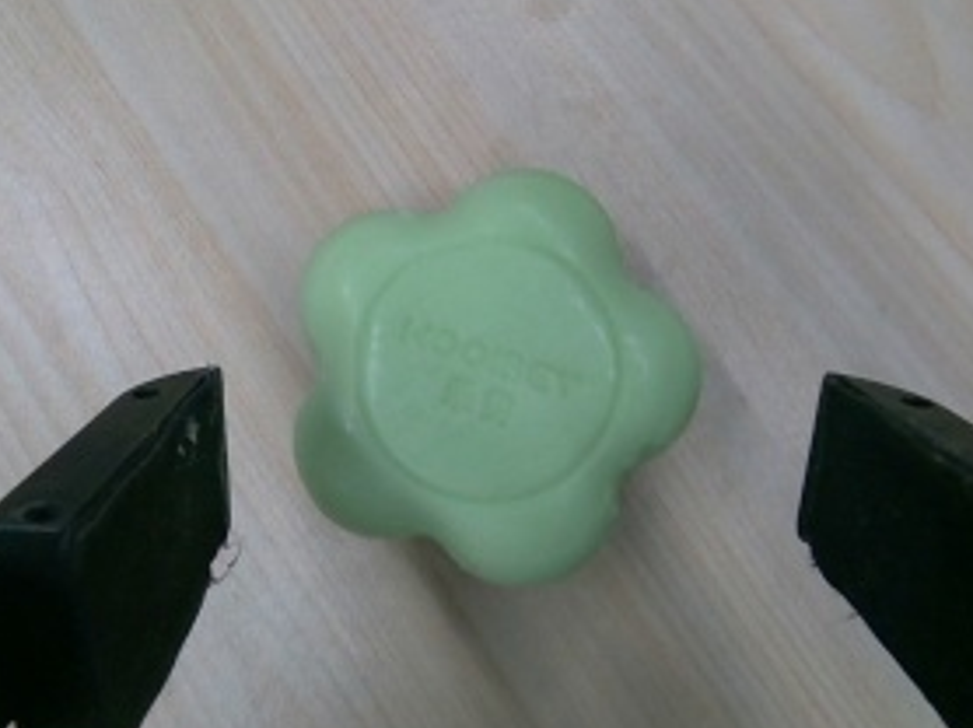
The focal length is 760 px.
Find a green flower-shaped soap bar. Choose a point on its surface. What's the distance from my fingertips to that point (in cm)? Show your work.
Where the fingertips would meet: at (499, 397), depth ≈ 11.2 cm
Green flower-shaped soap bar: at (509, 365), depth ≈ 11.1 cm
Forward = object depth - fingertip depth = 11.1 - 11.2 = -0.1 cm
Right of the fingertips ≈ 0.1 cm
Down from the fingertips ≈ -0.5 cm
Distance = √(forward² + right² + down²) = √((-0.1)² + 0.1² + (-0.5)²) = 0.5 cm
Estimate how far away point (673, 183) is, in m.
0.147
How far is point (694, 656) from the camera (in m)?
0.142
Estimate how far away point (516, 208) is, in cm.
11.5
